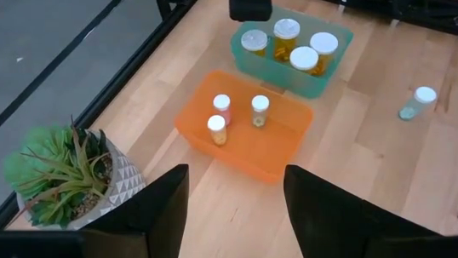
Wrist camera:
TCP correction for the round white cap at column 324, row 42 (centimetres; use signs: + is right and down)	+18.2, -4.3
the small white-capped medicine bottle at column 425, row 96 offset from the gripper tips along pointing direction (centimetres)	30.5
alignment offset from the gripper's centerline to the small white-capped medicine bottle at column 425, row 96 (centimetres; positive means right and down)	+30.8, +3.1
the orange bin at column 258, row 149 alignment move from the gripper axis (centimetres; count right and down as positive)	+6.8, +12.8
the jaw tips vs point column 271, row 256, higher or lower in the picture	higher
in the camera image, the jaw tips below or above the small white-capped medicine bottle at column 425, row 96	below
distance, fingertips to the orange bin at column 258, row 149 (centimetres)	36.2
